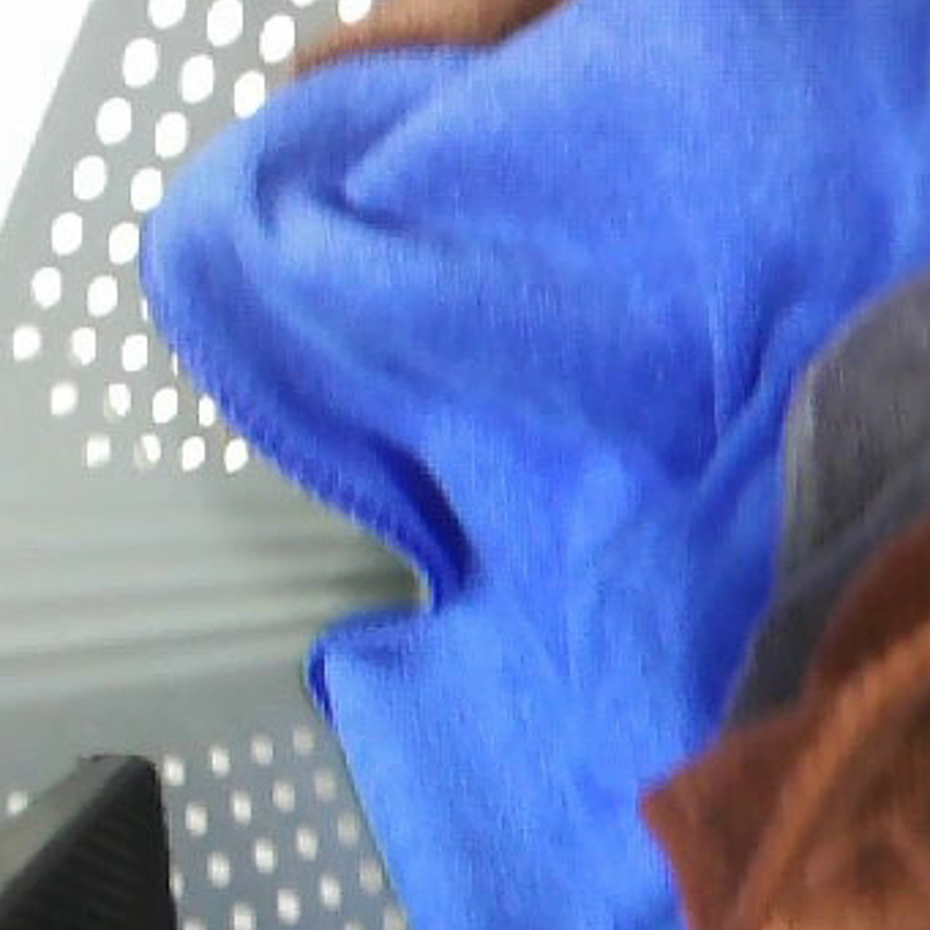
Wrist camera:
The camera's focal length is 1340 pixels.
1. To slide the grey perforated basket at (x=99, y=574) toward the centre of the photo, which side of it should I push, right or left?
A. left
B. right
A
2. To move the grey perforated basket at (x=99, y=574) closer to the middle of the picture, which way would it have to go, left or right?
A. left
B. right
B
